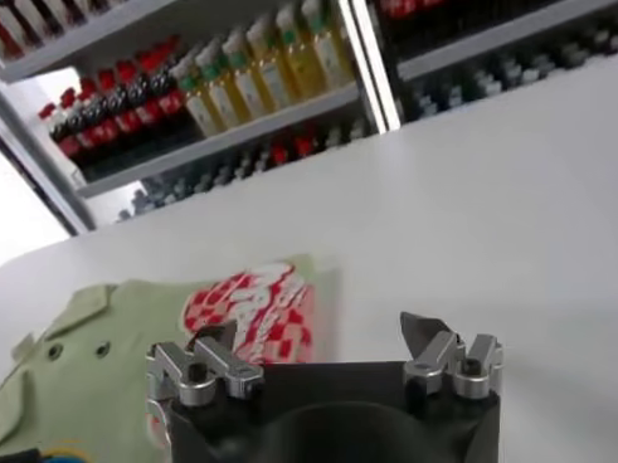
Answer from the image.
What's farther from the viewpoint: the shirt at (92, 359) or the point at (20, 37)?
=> The point at (20, 37).
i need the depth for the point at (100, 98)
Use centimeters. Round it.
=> 112cm.
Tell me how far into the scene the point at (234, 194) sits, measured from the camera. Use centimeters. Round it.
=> 55cm.
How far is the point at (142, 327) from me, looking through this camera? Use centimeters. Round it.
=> 38cm.
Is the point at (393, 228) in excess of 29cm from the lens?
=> Yes.
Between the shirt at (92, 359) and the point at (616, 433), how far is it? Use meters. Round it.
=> 0.38m.
